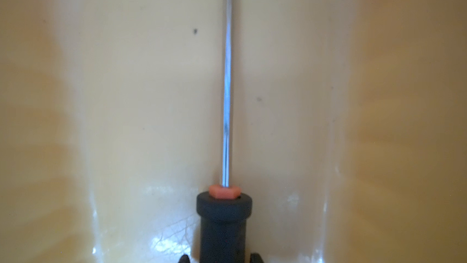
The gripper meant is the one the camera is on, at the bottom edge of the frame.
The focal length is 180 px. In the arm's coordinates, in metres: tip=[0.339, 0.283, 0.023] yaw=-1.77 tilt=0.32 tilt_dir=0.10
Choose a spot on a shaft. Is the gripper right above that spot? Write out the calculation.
Shaft: at (226, 127)
Going straight down, the gripper lands at: (222, 259)
Error right in the picture ≈ 0.001 m
Error up in the picture ≈ 0.062 m
Picture right, in the arm's axes = (cos(yaw), sin(yaw)) = (cos(-1.77), sin(-1.77)) = (-0.198, -0.980)
Picture up, in the arm's axes = (-sin(yaw), cos(yaw)) = (0.980, -0.198)
Move = error right · picture right + error up · picture up = 0.001 · (-0.198, -0.980) + 0.062 · (0.980, -0.198) = (0.061, -0.013) m
Goal = tip + move = (0.339, 0.283) + (0.061, -0.013) = (0.400, 0.270) m
Distance to move = √(0.061² + (-0.013)²) = 0.062 m
Lined up (within 0.02 m)? 0.062 ≥ 0.02, so no
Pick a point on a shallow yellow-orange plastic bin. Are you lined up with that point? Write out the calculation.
Shallow yellow-orange plastic bin: at (93, 66)
Going straight down, the gripper lands at: (222, 259)
Error right in the picture ≈ -0.068 m
Error up in the picture ≈ 0.090 m
Picture right, in the arm's axes = (cos(yaw), sin(yaw)) = (cos(-1.77), sin(-1.77)) = (-0.198, -0.980)
Picture up, in the arm's axes = (-sin(yaw), cos(yaw)) = (0.980, -0.198)
Move = error right · picture right + error up · picture up = -0.068 · (-0.198, -0.980) + 0.090 · (0.980, -0.198) = (0.102, 0.049) m
Goal = tip + move = (0.339, 0.283) + (0.102, 0.049) = (0.441, 0.332) m
Distance to move = √(0.102² + 0.049²) = 0.113 m
Lined up (within 0.02 m)? 0.113 ≥ 0.02, so no
